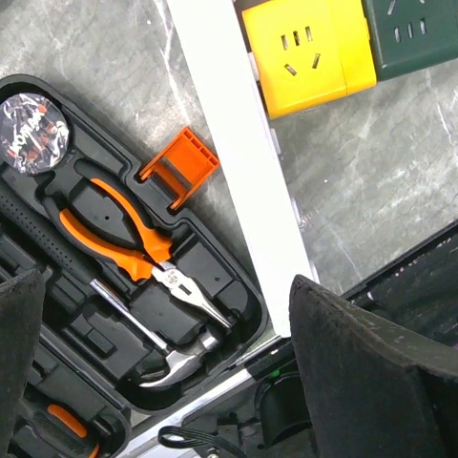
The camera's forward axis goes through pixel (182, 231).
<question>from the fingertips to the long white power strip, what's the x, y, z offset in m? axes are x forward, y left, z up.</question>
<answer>(0.053, -0.017, 0.123)</answer>
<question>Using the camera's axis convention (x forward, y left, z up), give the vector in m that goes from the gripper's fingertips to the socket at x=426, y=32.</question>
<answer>(0.065, -0.135, 0.122)</answer>
